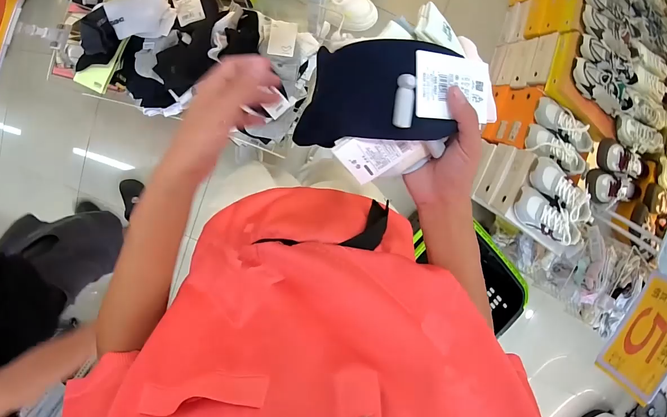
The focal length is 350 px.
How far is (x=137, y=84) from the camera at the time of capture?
0.596 metres

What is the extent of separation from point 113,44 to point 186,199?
19.10 inches

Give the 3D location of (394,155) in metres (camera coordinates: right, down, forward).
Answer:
(0.057, -0.049, 0.316)

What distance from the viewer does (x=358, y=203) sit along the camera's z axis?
448mm

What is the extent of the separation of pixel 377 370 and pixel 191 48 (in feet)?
1.943

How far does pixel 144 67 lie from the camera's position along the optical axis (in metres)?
0.562

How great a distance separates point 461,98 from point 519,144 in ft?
2.895

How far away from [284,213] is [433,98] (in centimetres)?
22.4

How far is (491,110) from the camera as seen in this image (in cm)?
31.2

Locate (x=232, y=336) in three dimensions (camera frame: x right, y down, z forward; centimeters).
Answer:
(-7.5, 9.7, 24.2)

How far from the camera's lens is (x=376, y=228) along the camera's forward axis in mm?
422

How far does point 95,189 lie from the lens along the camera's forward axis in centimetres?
131.5

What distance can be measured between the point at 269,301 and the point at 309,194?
0.663ft

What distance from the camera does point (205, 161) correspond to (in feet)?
0.924

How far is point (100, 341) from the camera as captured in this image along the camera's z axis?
0.271 m

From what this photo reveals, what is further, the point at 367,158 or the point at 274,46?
the point at 274,46

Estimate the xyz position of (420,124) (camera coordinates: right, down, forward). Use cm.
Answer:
(7.6, -7.2, 28.5)

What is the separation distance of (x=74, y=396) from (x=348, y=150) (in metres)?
0.347

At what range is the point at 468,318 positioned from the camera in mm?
292
